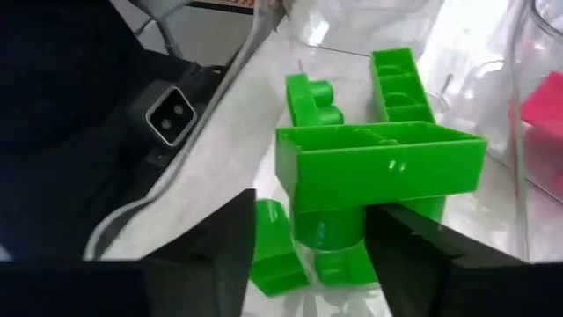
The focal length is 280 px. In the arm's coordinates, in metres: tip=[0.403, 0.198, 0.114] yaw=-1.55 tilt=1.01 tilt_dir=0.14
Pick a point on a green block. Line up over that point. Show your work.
Green block: pixel (378, 167)
Where the gripper would land: (308, 205)
Offset right in the image ~ 0.023 m
Offset up in the image ~ -0.004 m
Image right, in the arm's axes = (cos(yaw), sin(yaw)) = (cos(-1.55), sin(-1.55)) = (0.021, -1.000)
Image up, in the arm's axes = (-sin(yaw), cos(yaw)) = (1.000, 0.021)
Move = offset right * image right + offset up * image up = 0.023 * (0.021, -1.000) + (-0.004) * (1.000, 0.021) = (-0.004, -0.023) m
New position = tip + move = (0.403, 0.198) + (-0.004, -0.023) = (0.399, 0.175) m
Length of the move = sqrt((-0.004)**2 + (-0.023)**2) = 0.023 m
Lined up already (within 0.02 m)? 0.023 >= 0.02, so no
